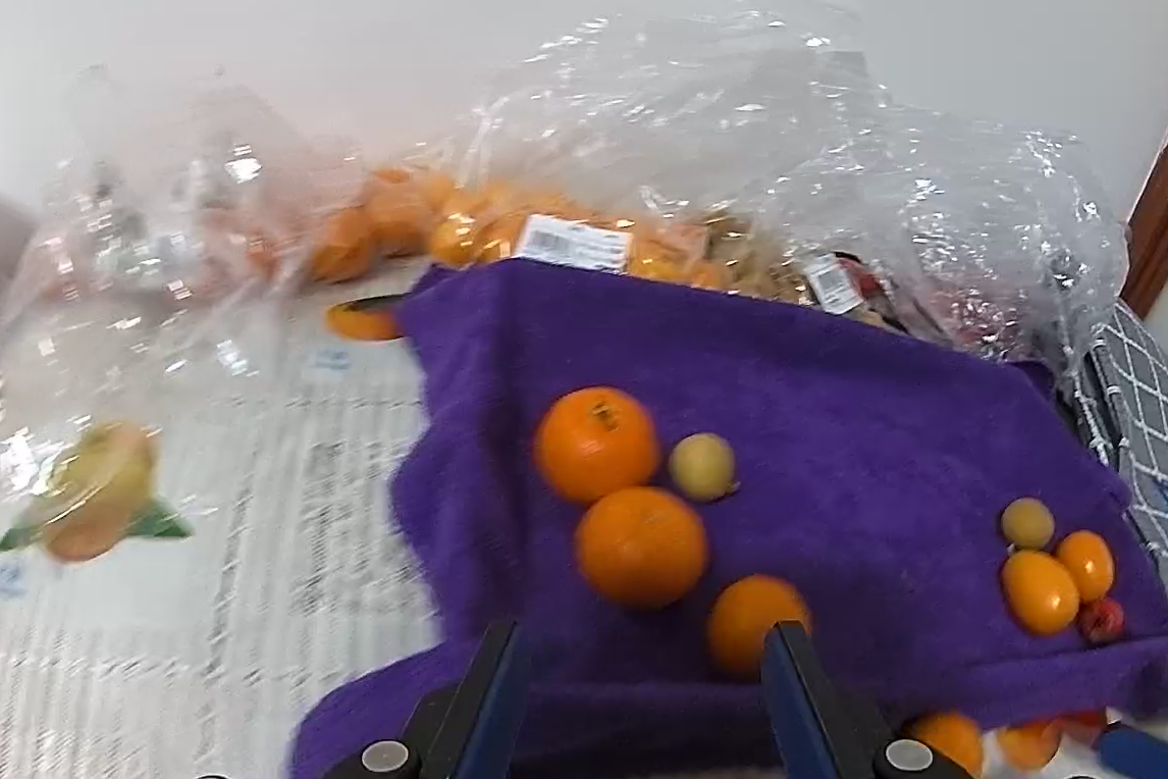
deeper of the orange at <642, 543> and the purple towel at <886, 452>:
The purple towel
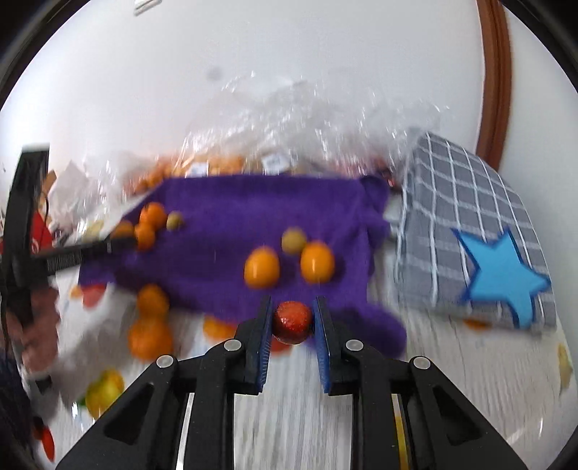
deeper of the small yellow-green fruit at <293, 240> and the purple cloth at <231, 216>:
The purple cloth
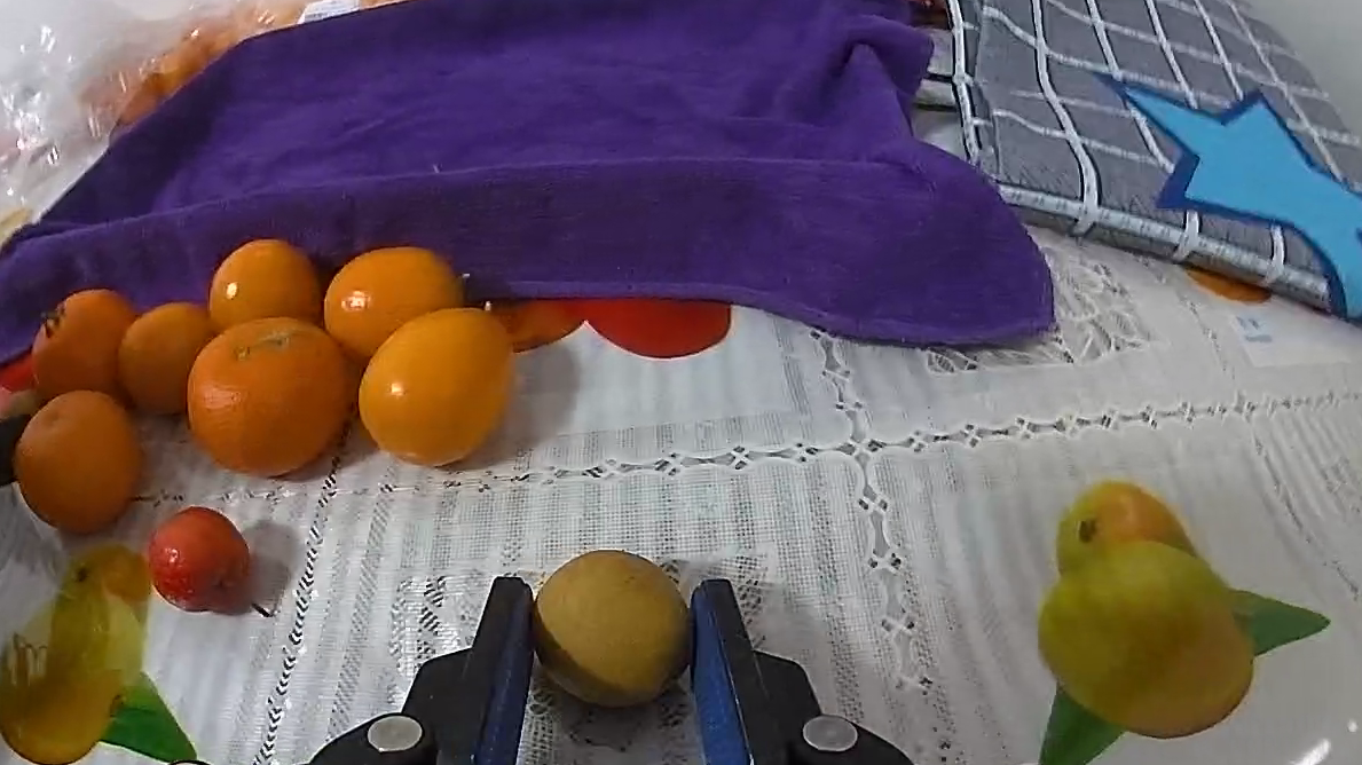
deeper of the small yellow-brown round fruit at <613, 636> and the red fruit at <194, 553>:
The red fruit
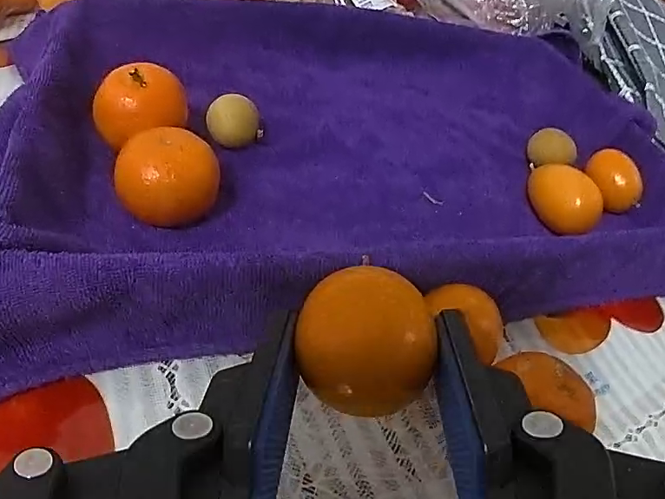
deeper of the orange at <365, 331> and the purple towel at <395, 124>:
The purple towel
